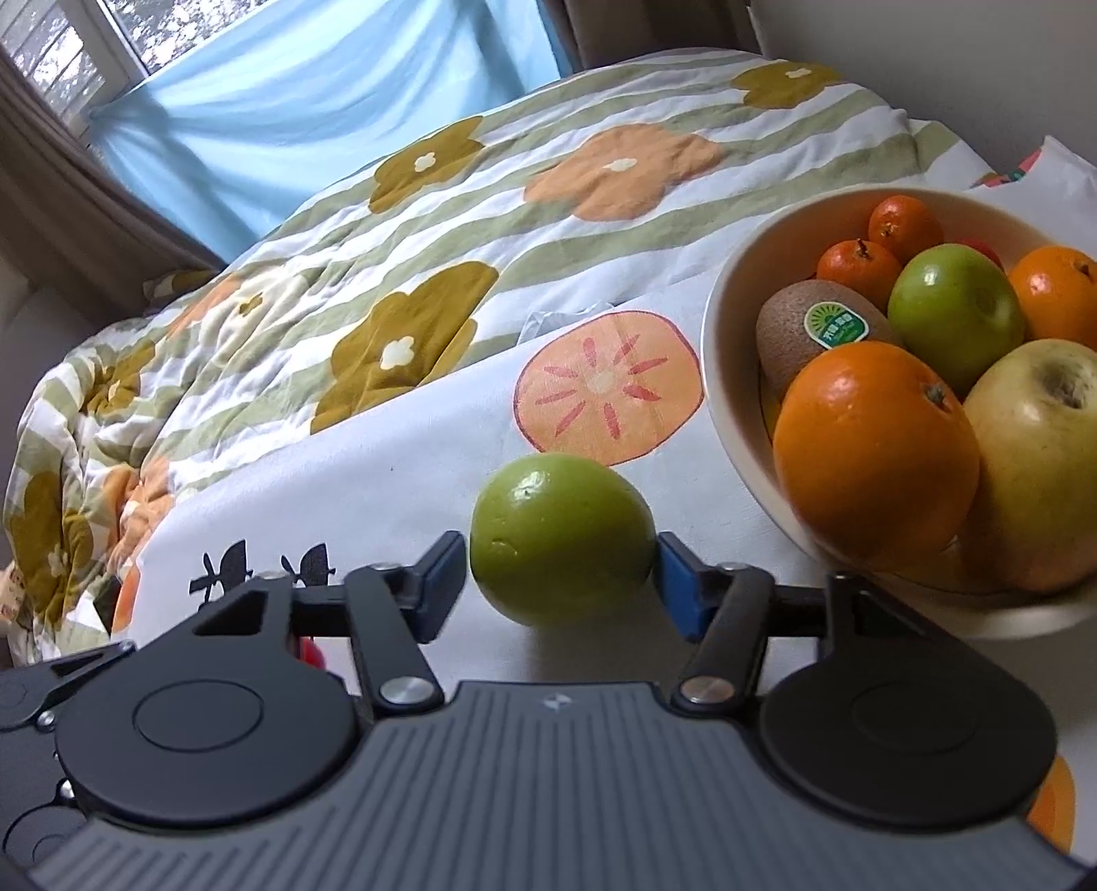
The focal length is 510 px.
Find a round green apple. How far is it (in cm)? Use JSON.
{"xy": [561, 539], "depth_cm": 11.8}
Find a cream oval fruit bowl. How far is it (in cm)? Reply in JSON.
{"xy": [782, 255], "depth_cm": 19.2}
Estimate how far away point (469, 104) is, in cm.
122.7
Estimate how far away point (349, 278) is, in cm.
79.2
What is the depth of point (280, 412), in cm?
65.0
